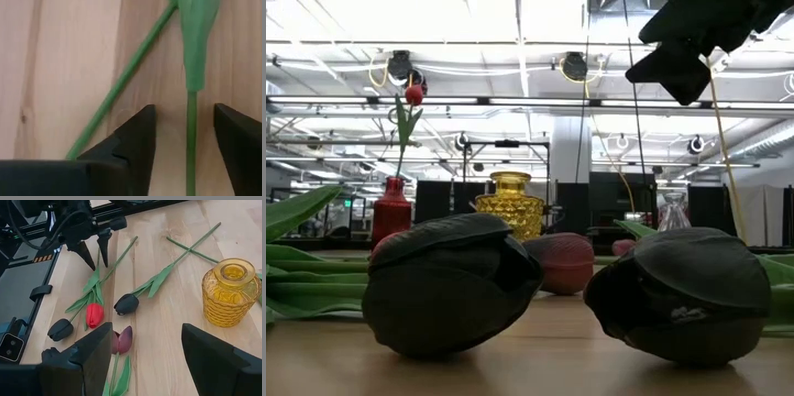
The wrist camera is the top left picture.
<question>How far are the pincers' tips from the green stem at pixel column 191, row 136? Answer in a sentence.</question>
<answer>Distance from the claw tips to the green stem at pixel column 191, row 136 is estimated at 1.5 centimeters.</answer>
